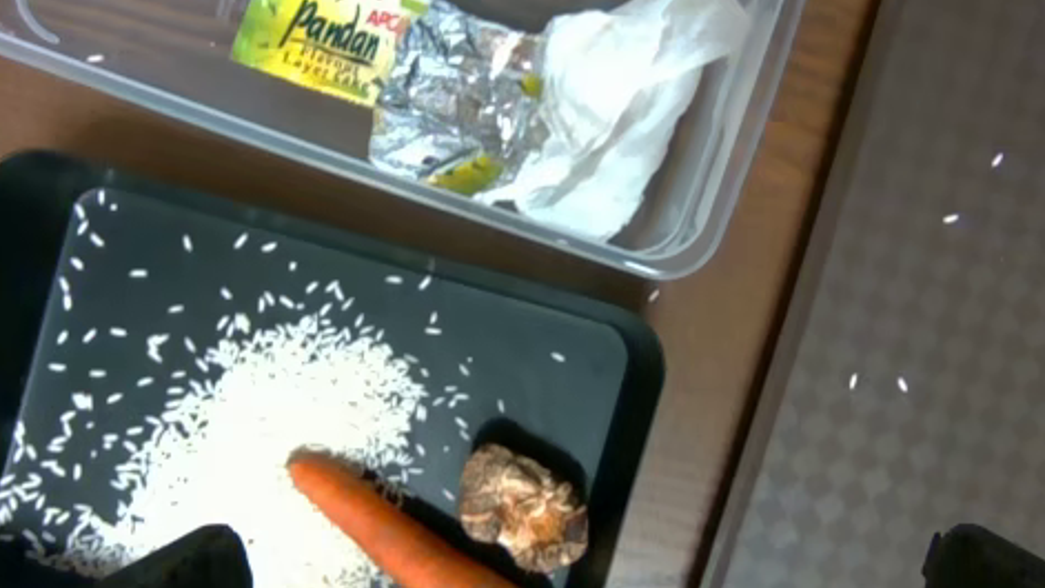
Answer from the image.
> Would the brown food scrap be too wide for fingers opened to 2.6 centimetres? Write 1 for yes and 0 for no.
1
> Going from the brown food scrap at <522, 509> to the white tissue at <628, 54>, what are the camera-frame left/right, up/down and forward/back distances? (in centimetres)
right 4.4 centimetres, up 18.4 centimetres, back 2.2 centimetres
